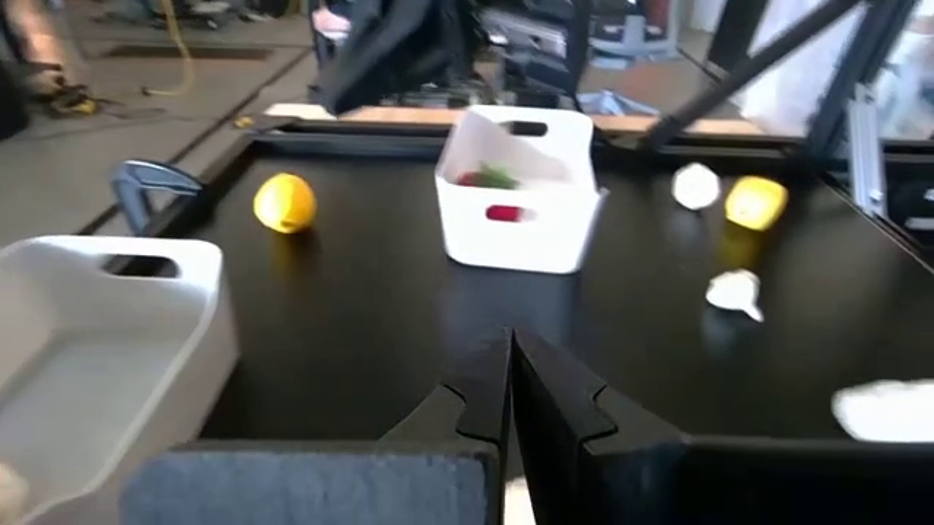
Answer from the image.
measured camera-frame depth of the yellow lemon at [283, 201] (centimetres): 44
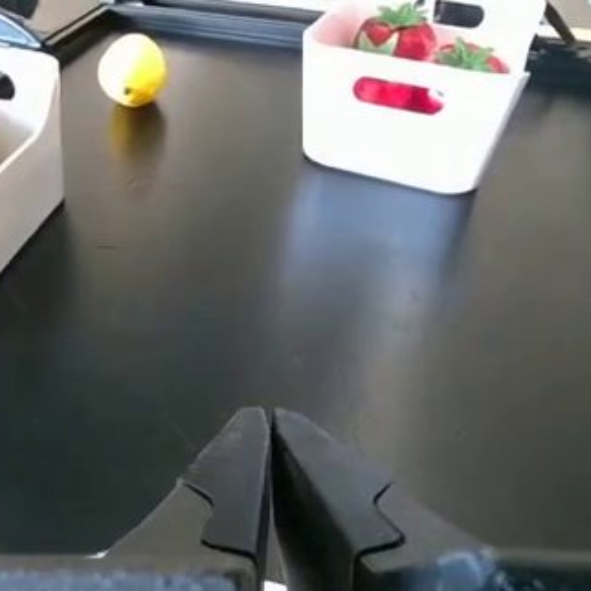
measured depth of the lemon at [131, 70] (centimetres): 46
